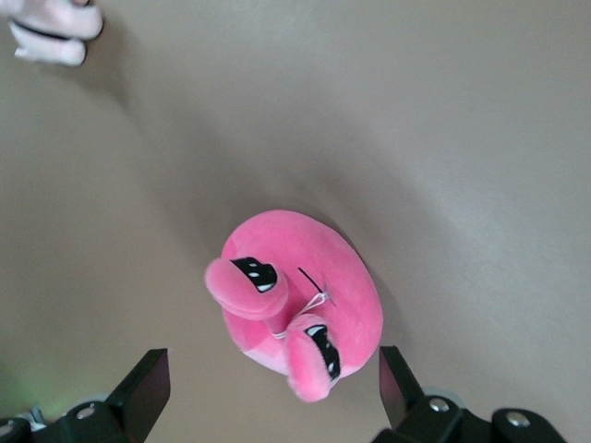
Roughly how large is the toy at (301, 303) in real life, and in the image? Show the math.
Physical size ≈ 18.3 cm
Edge pixels: (231, 233), (363, 365)
Size in pixels = √((363 − 231)² + (365 − 233)²) = 187 px
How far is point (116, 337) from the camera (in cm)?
54.2
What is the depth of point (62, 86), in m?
0.563
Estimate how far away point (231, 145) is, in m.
0.468
